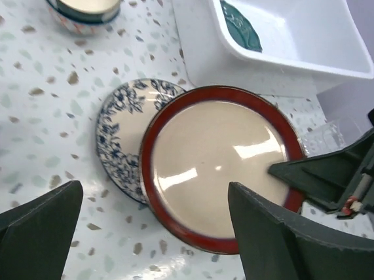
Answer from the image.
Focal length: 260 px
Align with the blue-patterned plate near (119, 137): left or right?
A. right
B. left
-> B.
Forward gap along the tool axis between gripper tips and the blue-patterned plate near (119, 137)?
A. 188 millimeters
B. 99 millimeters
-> A.
